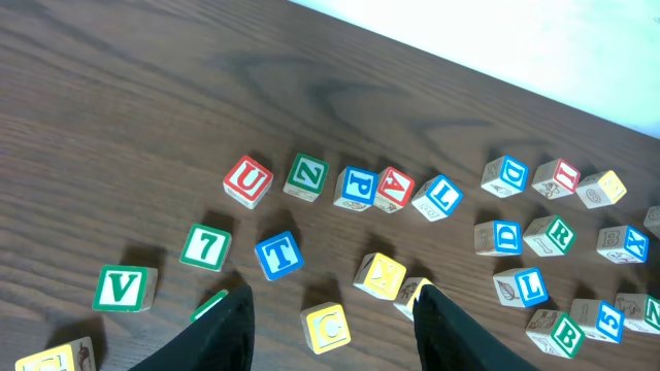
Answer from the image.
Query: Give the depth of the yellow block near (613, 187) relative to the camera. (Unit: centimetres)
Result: roughly 37.2 centimeters
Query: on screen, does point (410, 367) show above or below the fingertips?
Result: below
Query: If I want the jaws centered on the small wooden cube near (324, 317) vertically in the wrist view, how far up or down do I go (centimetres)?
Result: down by 13.2 centimeters
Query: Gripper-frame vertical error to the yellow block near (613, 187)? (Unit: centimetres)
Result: down by 9.3 centimeters
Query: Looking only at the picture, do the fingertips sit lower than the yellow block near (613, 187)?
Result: yes
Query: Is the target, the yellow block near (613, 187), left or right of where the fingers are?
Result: right
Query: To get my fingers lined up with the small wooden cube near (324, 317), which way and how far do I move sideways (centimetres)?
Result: left by 0.6 centimeters
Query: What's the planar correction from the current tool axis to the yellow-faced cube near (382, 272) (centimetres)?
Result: right by 4.2 centimeters; down by 11.5 centimeters
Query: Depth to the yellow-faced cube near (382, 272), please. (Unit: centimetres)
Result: roughly 27.9 centimeters
